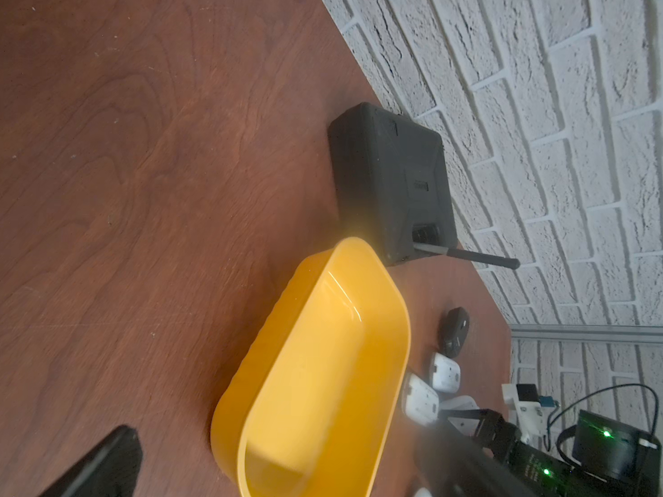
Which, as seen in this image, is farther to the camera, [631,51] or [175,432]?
[631,51]

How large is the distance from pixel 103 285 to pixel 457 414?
0.560m

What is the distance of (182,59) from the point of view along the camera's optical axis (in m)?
0.263

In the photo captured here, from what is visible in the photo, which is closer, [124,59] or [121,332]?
[121,332]

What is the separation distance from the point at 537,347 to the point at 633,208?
17.90 inches

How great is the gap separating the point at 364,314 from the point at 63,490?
1.161 ft

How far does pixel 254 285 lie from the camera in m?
0.289

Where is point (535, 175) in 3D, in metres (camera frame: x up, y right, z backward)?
(0.128, 0.378, -0.647)

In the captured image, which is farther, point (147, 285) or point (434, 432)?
point (147, 285)

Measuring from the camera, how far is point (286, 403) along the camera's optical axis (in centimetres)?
29.9

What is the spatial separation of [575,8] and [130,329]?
24.94 inches

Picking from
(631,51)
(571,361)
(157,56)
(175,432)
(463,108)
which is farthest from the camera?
(571,361)

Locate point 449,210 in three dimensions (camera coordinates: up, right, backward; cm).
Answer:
(6.0, 19.6, -56.1)

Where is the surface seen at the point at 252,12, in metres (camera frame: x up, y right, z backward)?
(0.247, -0.091, -0.339)

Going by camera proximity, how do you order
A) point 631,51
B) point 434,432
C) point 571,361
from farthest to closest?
point 571,361 > point 631,51 > point 434,432

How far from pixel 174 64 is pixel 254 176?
0.115m

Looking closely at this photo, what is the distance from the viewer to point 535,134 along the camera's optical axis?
1.955 ft

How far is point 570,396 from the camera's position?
856 millimetres

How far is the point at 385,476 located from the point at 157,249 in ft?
1.334

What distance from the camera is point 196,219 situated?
0.832ft

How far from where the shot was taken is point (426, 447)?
510 mm

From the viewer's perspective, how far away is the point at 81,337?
17.8 cm

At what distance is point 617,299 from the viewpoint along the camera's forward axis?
808 mm
